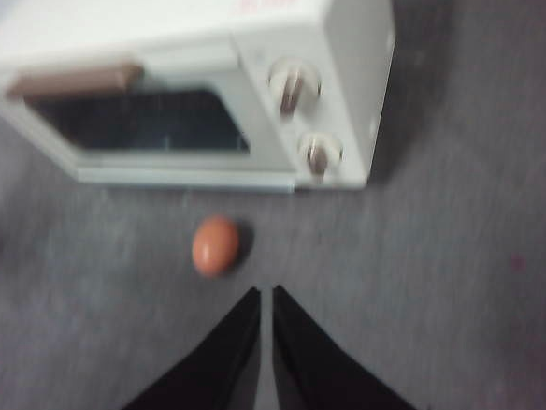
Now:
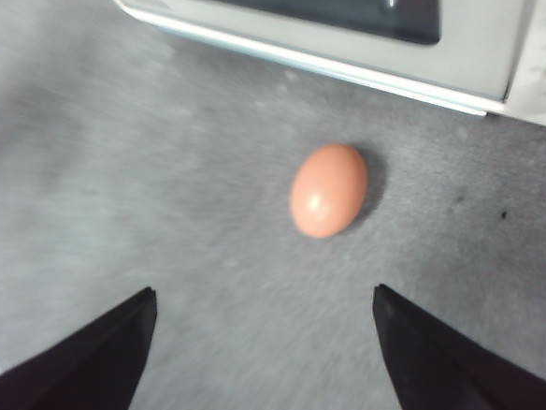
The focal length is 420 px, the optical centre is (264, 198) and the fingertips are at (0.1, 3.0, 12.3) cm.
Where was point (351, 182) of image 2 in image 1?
[228, 238]
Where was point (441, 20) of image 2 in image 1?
[246, 137]
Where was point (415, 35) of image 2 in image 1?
[237, 150]
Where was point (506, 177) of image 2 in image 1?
[317, 219]
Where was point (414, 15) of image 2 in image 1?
[231, 139]
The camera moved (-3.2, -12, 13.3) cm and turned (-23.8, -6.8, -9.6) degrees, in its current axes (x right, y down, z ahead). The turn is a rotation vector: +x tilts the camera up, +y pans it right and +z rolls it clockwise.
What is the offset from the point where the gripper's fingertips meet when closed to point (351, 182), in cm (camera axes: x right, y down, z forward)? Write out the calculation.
Same point in image 1: (228, 238)
Lens distortion: small
Corrected for the turn = (228, 238) rotated by (23.8, 6.8, 9.6) degrees = (287, 57)
Shift in y = 57 − 182 = -125 px
Pixels from centre = 57 − 198 = -141 px
Depth = (focal length × move down − pixels from centre × move ahead) / shift = (420 × (-12) − (-141) × 13.3) / (-125) = (-5040 − (-1875.3)) / (-125) = -3164.7 / (-125) = 25.3 cm
Right of the camera = (x − centre x) × depth / focal length = (351 − 264) × 25.3 / 420 = 5.2 cm
Down from the camera = (y − centre y) × depth / focal length = (182 − 198) × 25.3 / 420 = -1.0 cm
From the fingertips = (right, down, depth) − fingertips = (5.2, -1.0, 25.3) − (0.1, 3.0, 12.3) = (5.1, -4.0, 13.0) cm
Would the fingertips close on that exact spot? no
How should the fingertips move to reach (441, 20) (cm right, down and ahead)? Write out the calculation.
Same point in image 1: (246, 137)
Lens distortion: small
Corrected for the turn = (246, 137) rotated by (23.8, 6.8, 9.6) degrees = (326, -63)
Shift in x = 326 − 441 = -115 px
Pixels from centre = 326 − 264 = 62 px
Depth = (focal length × move right − pixels from centre × move ahead) / shift = (420 × (-3.2) − 62 × 13.3) / (-115) = (-1344 − 824.6) / (-115) = -2168.6 / (-115) = 18.9 cm
Right of the camera = (x − centre x) × depth / focal length = (441 − 264) × 18.9 / 420 = 8.0 cm
Down from the camera = (y − centre y) × depth / focal length = (20 − 198) × 18.9 / 420 = -8.0 cm
From the fingertips = (right, down, depth) − fingertips = (8.0, -8.0, 18.9) − (0.1, 3.0, 12.3) = (7.9, -11.0, 6.6) cm
Would the fingertips close on that exact spot? no
